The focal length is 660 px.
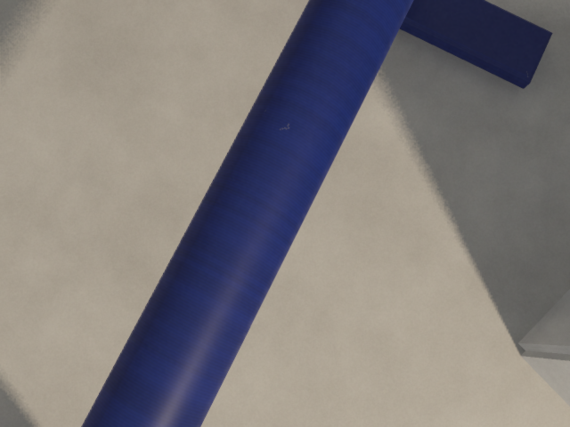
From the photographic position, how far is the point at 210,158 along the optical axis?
0.320 meters

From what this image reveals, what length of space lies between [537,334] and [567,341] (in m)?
0.034

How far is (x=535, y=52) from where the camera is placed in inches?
12.82

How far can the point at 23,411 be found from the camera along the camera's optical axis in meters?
0.296

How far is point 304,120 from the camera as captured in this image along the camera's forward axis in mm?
134

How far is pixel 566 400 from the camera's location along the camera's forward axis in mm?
306

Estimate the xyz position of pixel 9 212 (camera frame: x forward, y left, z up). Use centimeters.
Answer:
(31.1, 13.1, 0.1)

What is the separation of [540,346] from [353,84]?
0.200 meters

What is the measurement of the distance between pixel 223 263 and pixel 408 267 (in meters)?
0.201

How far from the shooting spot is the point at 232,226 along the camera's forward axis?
0.130 meters

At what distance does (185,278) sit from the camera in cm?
12.9

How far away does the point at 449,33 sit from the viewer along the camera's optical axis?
1.067 feet

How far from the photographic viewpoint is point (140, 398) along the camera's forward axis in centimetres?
12.3

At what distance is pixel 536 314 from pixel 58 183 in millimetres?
238

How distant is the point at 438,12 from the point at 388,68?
0.036m

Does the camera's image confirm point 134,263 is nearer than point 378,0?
No

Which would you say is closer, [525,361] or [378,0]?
[378,0]

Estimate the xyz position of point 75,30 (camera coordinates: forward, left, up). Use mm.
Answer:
(328, 105, 91)

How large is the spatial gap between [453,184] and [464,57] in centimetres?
6.5

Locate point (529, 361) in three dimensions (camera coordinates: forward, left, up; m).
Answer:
(0.307, -0.114, -0.069)
